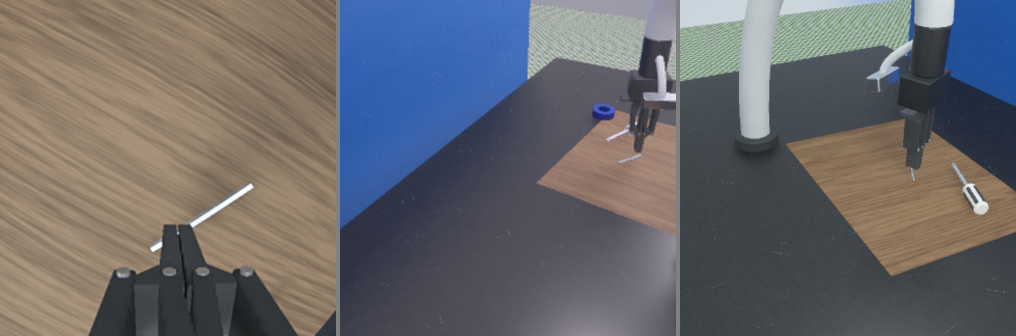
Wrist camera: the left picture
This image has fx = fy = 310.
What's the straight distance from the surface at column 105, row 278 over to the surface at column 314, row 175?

13.7 cm

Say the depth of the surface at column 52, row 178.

16.1 cm

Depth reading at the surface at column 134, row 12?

14.6 cm

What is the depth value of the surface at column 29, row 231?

16.6 cm

